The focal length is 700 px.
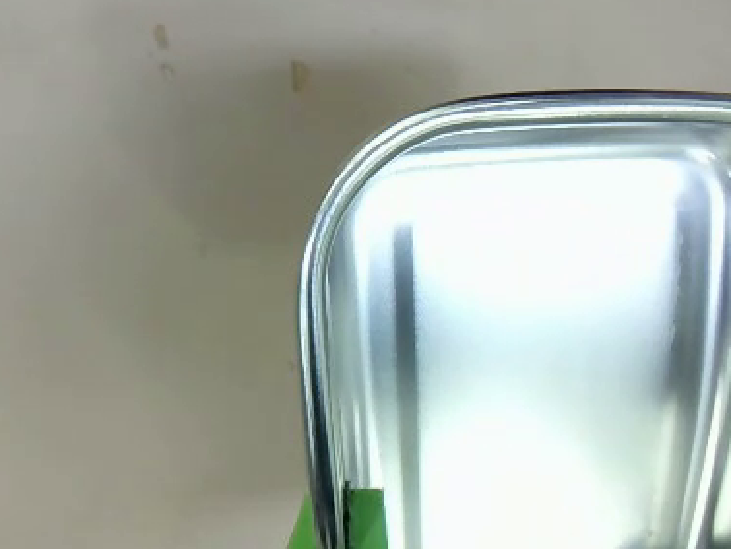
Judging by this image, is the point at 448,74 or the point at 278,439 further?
the point at 278,439

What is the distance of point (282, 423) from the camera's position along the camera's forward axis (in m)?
0.326

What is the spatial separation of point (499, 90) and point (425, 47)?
0.038 metres

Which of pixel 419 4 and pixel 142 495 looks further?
pixel 142 495

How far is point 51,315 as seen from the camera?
0.292 meters

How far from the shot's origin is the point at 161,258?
29.5cm

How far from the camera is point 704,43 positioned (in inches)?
12.49

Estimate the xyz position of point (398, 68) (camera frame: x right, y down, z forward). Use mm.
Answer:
(15, -88, 295)

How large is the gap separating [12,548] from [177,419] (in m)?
0.121

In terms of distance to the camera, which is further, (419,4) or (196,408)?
(196,408)

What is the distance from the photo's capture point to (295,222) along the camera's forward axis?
30.3 cm

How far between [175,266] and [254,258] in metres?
0.035

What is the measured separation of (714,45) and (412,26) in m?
0.161

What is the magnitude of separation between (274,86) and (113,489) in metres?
0.205

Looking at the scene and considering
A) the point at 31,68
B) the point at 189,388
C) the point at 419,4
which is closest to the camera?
the point at 31,68

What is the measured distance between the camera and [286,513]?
339mm

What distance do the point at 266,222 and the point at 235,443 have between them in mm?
107

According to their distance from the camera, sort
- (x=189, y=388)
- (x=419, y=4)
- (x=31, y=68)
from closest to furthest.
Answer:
(x=31, y=68), (x=419, y=4), (x=189, y=388)

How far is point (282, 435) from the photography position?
32.7 centimetres

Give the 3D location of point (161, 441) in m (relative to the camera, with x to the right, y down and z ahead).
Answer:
(-0.096, 0.078, 0.316)

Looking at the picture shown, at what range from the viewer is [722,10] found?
0.315 m

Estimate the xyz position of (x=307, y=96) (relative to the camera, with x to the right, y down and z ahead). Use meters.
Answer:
(-0.024, -0.075, 0.290)

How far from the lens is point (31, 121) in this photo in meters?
0.270
